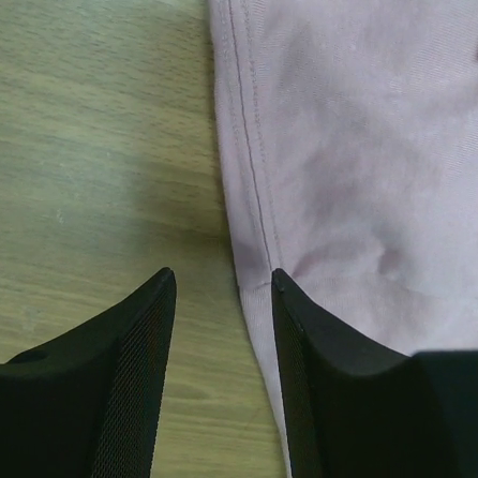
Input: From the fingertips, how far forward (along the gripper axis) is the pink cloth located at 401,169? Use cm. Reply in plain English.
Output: The pink cloth located at 401,169 is 3.6 centimeters ahead.
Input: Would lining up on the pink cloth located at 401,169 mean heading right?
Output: Yes
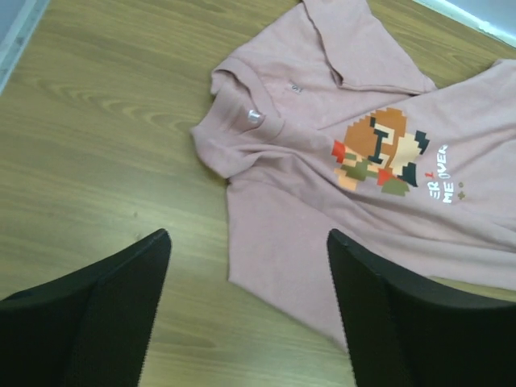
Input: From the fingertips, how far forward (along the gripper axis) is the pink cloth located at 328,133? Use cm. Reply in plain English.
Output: The pink cloth is 21.6 centimeters ahead.
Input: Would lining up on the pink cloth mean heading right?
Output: Yes
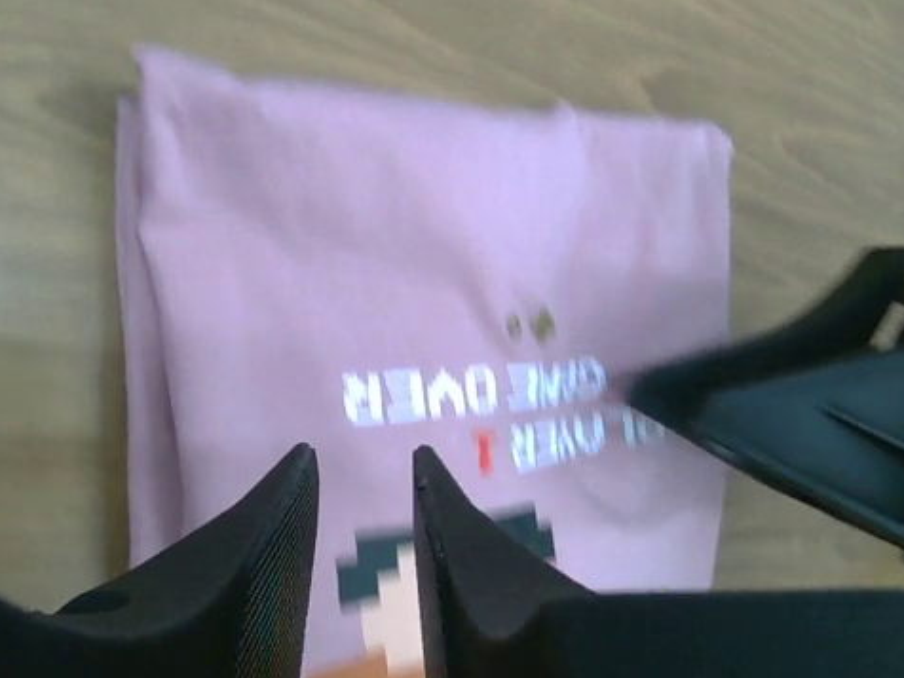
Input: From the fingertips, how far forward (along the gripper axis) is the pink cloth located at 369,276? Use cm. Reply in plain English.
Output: The pink cloth is 8.6 centimeters ahead.
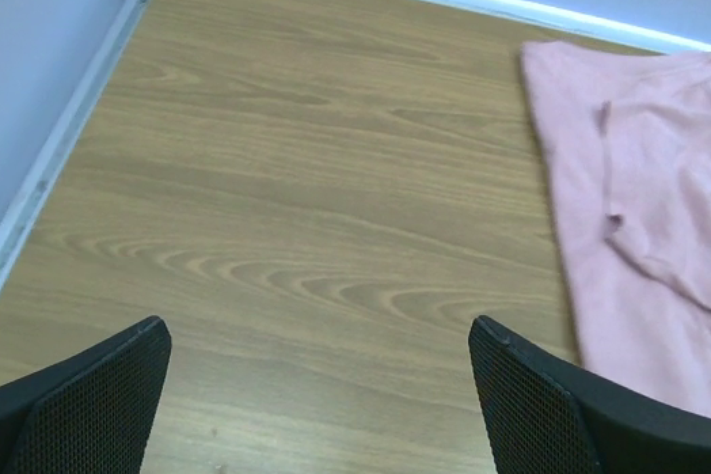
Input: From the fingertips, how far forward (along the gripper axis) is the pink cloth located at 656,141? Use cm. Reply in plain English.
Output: The pink cloth is 28.7 centimeters ahead.
